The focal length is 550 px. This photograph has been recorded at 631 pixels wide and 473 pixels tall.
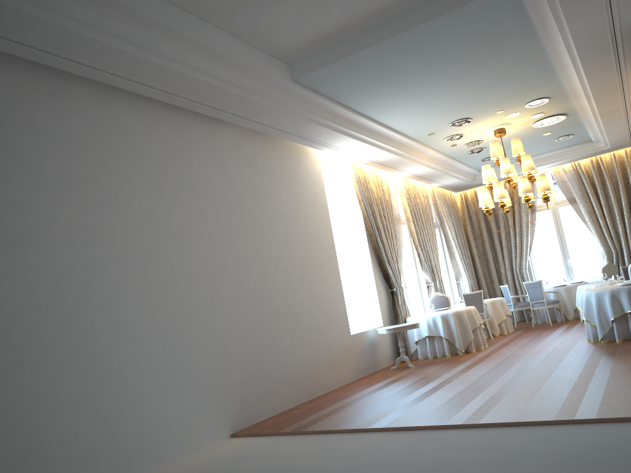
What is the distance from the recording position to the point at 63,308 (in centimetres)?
513

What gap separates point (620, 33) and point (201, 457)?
7148 millimetres

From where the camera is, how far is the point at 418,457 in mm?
4510

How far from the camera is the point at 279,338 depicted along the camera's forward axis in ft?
25.8

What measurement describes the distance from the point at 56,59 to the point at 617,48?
6.98 meters

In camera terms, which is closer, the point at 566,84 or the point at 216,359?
the point at 216,359

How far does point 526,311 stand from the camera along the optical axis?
15398 mm

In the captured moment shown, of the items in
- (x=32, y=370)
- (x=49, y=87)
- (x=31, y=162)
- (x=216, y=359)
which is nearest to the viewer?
(x=32, y=370)

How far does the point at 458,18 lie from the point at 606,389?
4361 mm

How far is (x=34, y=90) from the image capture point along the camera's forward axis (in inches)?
211

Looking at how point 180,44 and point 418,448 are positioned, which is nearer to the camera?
point 418,448

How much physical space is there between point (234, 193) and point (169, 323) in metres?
2.27

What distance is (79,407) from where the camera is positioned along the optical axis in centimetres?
505

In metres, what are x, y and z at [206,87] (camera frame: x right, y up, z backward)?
(-1.28, 1.74, -6.40)

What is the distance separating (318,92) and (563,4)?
3.26m

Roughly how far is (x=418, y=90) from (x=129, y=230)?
483 cm

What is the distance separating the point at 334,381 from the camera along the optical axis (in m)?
8.87

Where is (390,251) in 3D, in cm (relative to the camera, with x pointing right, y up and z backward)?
(157, -32, -1145)

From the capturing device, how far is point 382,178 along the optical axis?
12.3 m

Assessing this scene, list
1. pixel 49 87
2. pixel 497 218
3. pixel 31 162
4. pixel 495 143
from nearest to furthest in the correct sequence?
pixel 31 162 < pixel 49 87 < pixel 495 143 < pixel 497 218

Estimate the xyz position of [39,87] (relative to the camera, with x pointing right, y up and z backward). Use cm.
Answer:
(-274, 148, -543)

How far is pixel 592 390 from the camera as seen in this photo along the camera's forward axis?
5.61 m
